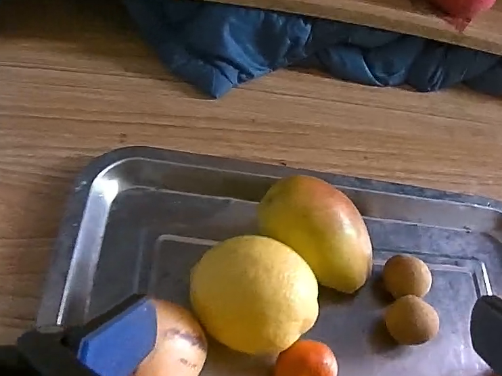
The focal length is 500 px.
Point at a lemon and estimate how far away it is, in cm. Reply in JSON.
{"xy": [250, 287], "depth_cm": 21.9}
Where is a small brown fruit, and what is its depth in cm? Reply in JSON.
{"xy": [412, 321], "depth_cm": 26.1}
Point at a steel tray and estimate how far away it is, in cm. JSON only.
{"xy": [145, 211], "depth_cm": 28.3}
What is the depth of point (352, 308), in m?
0.279
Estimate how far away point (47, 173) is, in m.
0.279
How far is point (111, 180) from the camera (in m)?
0.280
